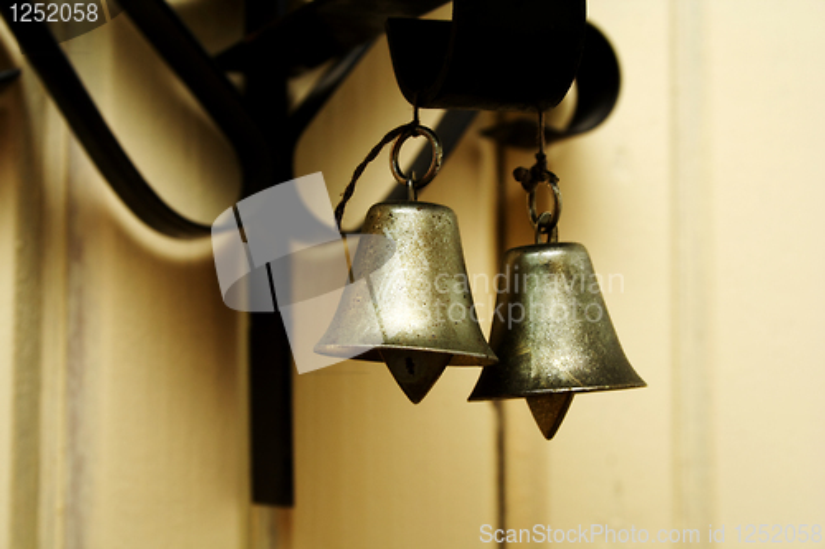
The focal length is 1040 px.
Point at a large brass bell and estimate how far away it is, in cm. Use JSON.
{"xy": [408, 297], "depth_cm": 24.3}
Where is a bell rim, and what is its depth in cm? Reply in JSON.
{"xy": [378, 358], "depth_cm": 26.2}
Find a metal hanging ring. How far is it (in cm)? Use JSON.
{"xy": [431, 165], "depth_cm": 25.2}
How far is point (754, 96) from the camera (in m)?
0.328
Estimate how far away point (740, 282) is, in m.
0.324
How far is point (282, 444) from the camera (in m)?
0.329
